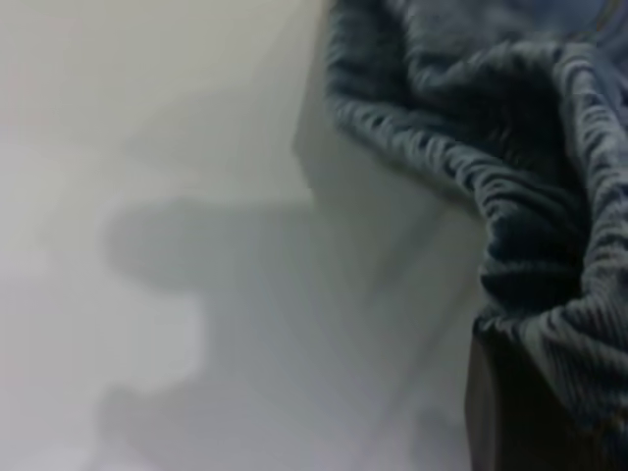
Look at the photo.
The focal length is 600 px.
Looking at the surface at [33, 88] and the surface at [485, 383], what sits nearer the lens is the surface at [485, 383].
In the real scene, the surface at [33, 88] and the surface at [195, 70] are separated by 55 millimeters, point to point.
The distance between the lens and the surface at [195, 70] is 218 millimeters.
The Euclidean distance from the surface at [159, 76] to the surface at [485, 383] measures 165 millimeters.
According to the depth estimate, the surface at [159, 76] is 216 millimeters from the camera.
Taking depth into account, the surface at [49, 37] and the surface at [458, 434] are 202 millimeters apart.
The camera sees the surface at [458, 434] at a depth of 221 millimeters.
